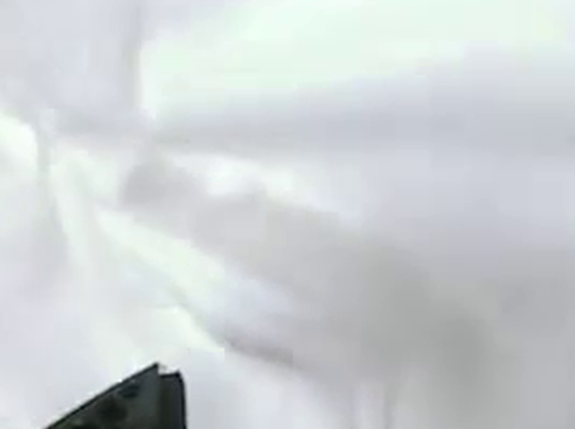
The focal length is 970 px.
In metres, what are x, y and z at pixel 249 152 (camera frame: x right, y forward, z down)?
(-0.006, 0.142, -0.009)

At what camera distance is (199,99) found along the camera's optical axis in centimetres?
13.7

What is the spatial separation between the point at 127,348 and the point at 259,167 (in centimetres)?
4.0

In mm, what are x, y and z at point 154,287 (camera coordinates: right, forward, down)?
(-21, 152, 12)

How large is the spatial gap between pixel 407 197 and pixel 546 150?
0.021 m

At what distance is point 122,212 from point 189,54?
0.027 meters

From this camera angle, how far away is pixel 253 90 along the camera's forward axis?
0.136 metres

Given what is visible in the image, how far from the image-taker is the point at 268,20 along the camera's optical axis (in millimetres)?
133

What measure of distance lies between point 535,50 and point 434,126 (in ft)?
0.055

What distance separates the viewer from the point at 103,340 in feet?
0.524

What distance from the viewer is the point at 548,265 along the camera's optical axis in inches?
5.89

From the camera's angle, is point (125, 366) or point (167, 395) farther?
point (125, 366)

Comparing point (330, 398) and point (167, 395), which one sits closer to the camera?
point (167, 395)

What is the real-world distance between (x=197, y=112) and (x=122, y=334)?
0.043 meters

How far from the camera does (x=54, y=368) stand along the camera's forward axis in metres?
0.163

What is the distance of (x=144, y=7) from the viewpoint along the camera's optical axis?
0.435 feet

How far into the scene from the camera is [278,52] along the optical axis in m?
0.134

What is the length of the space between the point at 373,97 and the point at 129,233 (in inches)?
1.68

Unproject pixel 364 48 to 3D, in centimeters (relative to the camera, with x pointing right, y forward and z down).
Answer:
(1.0, 13.3, -2.2)

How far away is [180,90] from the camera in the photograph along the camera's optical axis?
13.7 centimetres
